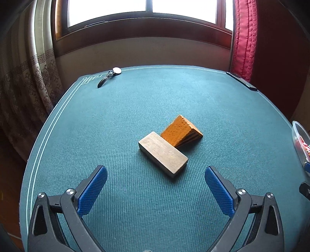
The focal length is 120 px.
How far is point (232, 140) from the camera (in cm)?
16.5
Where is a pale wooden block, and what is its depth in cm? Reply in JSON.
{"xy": [163, 154], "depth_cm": 13.3}
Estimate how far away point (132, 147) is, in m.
0.156
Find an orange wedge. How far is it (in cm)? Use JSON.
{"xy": [181, 131], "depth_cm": 14.8}
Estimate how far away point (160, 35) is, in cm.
45.3
